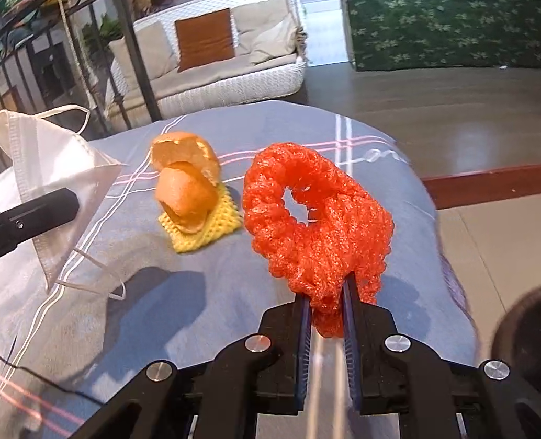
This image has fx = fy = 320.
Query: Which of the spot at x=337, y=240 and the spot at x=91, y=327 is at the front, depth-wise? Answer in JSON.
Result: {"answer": "spot at x=337, y=240"}
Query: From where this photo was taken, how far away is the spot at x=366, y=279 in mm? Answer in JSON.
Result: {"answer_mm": 121}
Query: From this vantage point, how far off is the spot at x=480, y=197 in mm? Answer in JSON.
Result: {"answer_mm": 1056}
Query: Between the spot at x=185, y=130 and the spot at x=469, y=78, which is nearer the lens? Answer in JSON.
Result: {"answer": "spot at x=185, y=130"}
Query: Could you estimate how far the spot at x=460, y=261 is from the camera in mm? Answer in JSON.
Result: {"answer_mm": 911}
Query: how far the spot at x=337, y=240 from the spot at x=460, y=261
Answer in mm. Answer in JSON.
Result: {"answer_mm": 1000}
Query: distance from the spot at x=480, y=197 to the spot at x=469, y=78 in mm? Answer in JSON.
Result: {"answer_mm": 1143}
